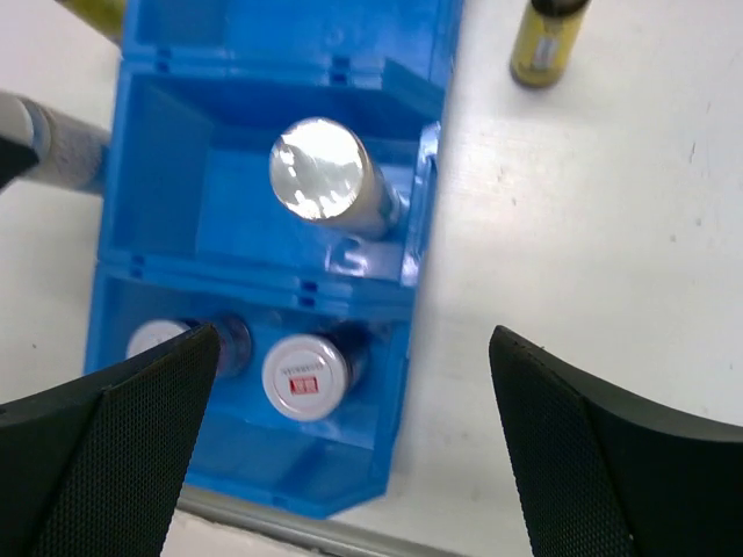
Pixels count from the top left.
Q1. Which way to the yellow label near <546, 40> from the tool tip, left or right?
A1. right

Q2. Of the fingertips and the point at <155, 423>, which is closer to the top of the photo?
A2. the fingertips

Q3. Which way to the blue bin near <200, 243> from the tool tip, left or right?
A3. left

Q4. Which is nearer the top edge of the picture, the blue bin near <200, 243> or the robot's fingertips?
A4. the blue bin near <200, 243>

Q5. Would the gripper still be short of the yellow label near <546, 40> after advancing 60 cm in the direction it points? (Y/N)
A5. N

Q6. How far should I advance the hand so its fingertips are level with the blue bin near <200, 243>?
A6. about 23 cm

